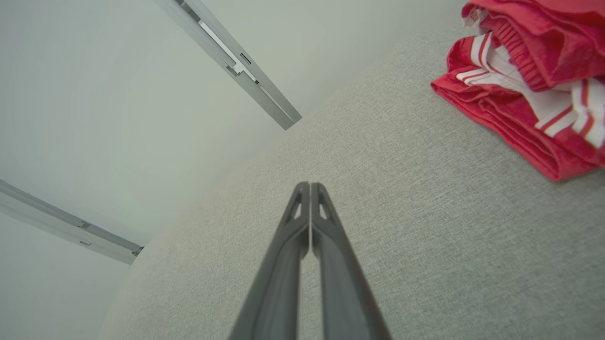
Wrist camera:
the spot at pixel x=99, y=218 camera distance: 100 centimeters
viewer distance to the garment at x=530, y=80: 15 centimeters
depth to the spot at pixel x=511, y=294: 13 centimeters
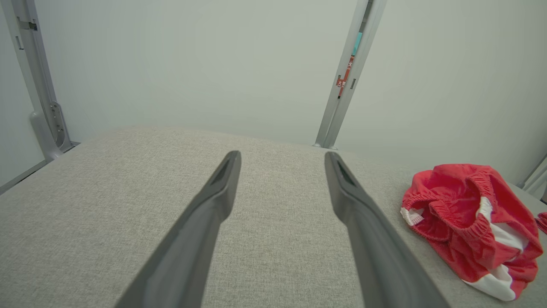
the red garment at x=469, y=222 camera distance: 22 centimeters
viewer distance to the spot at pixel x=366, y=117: 76 centimeters
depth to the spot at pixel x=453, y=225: 23 centimeters
